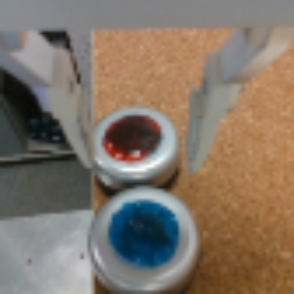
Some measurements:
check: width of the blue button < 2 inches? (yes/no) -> Yes.
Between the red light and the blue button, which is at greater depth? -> The red light.
